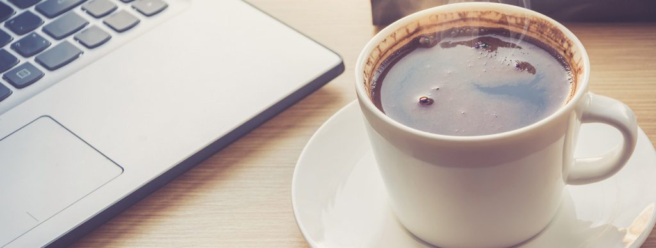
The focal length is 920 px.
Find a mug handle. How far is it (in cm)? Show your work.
Location: (615, 155)
Opposite edges: (591, 183), (619, 101)
Apparent size = sqrt((619 - 591)^2 + (183 - 101)^2) = 87 px
Actual size ≈ 2.7 cm
Depth = focal length * actual size / apparent size = 920 * 2.7 / 87 = 28.6 cm
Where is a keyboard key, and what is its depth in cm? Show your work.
Location: (58, 55)
Opposite edges: (37, 62), (81, 50)
Apparent size = sqrt((81 - 37)^2 + (62 - 50)^2) = 46 px
Actual size ≈ 1.9 cm
Depth = focal length * actual size / apparent size = 920 * 1.9 / 46 = 38.0 cm
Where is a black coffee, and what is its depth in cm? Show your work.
Location: (471, 82)
Opposite edges: (371, 88), (572, 78)
Apparent size = sqrt((572 - 371)^2 + (88 - 78)^2) = 201 px
Actual size ≈ 6.8 cm
Depth = focal length * actual size / apparent size = 920 * 6.8 / 201 = 31.1 cm
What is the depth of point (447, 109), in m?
0.299
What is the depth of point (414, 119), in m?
0.299
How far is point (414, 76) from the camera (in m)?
0.319
